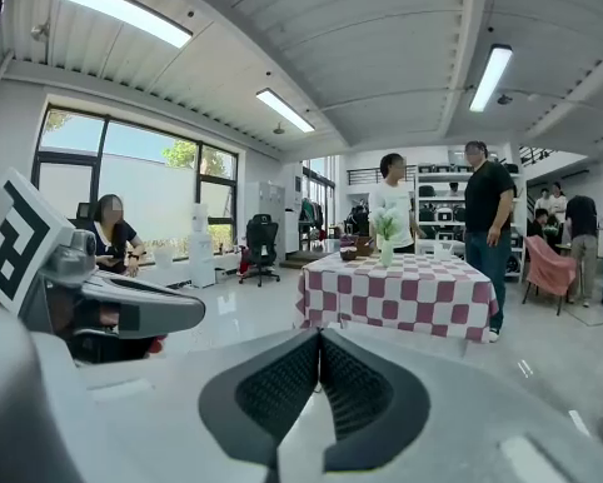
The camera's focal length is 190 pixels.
The difference in camera distance, the spot at (272, 163) minus the spot at (219, 79), is 2.54 m.
The difference in camera distance, the spot at (433, 204) minus the spot at (252, 91), is 0.66 m.
Relative to the camera, the spot at (150, 219) sits at a depth of 2.64 m.
From the lens, the spot at (420, 199) is about 2.75 m away.
